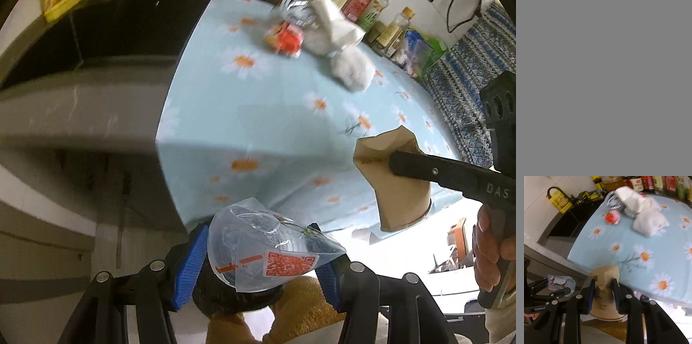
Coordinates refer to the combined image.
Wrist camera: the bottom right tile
line length the yellow oil jug @ (561, 201) to the point at (636, 258) (cm): 72.9
closest between the flattened tan paper cup @ (603, 298) and the crumpled red wrapper @ (612, 217): flattened tan paper cup
the yellow oil jug @ (561, 201) range from camera (cm): 45.8
the shiny silver packet @ (613, 202) camera distance (cm): 19.5
point-to-point distance the shiny silver packet @ (613, 202)–the flattened tan paper cup @ (603, 298) (cm): 24.2
more distant: the point at (592, 269) or the point at (641, 282): point at (592, 269)
depth to the point at (556, 252) (cm): 31.5
